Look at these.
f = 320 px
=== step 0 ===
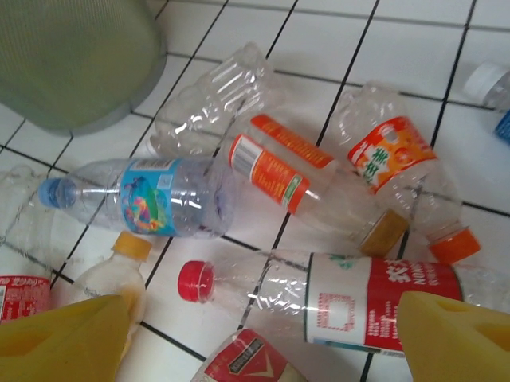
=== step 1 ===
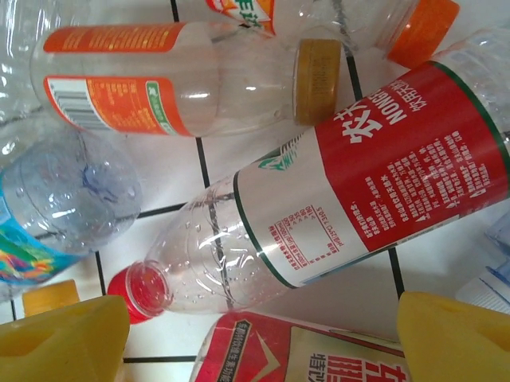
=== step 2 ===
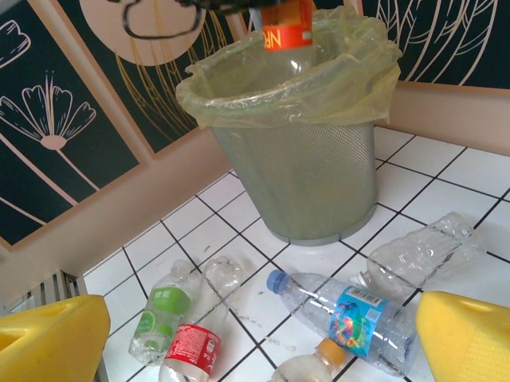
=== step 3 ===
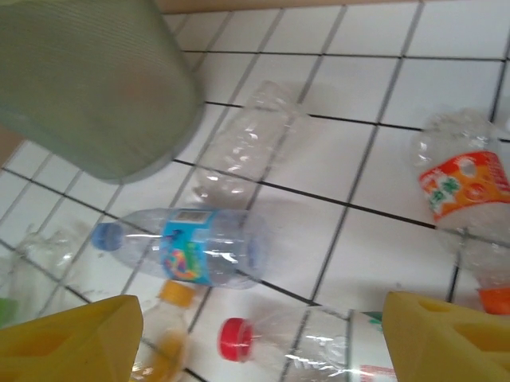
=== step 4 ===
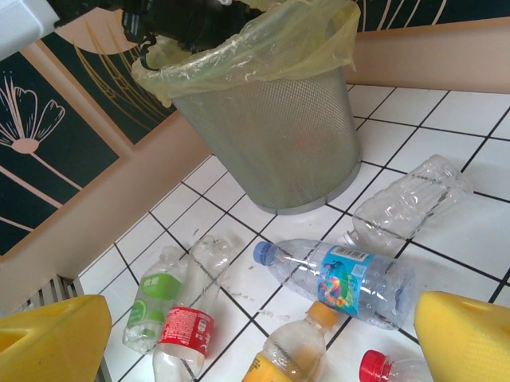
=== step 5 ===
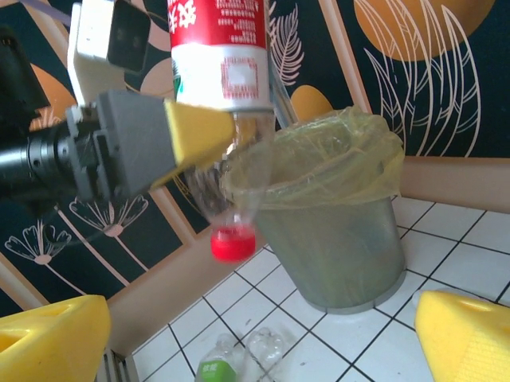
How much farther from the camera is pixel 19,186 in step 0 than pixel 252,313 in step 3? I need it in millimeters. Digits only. 93
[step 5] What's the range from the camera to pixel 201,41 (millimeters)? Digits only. 176
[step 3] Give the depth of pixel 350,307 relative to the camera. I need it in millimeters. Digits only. 265
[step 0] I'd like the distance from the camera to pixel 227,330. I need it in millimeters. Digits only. 262
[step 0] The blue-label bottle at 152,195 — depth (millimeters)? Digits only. 252
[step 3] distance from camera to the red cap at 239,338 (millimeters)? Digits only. 241
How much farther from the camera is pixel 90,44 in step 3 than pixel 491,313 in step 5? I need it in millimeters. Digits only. 207
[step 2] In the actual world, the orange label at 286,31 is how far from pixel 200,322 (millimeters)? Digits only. 415
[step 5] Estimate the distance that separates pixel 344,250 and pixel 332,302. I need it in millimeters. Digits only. 121
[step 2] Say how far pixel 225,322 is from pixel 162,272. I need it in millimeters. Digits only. 188
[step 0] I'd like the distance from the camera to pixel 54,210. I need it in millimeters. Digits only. 356
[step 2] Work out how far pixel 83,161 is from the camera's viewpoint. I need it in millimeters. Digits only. 665
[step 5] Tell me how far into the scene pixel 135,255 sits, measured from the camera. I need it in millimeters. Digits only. 762
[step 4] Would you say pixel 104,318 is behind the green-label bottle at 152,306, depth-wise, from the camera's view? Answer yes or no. no
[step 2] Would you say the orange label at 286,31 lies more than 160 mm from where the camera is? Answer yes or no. yes
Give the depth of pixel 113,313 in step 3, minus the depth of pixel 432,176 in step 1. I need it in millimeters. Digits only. -28
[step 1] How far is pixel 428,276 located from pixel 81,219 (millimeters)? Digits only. 186
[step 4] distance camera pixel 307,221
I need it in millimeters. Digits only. 484
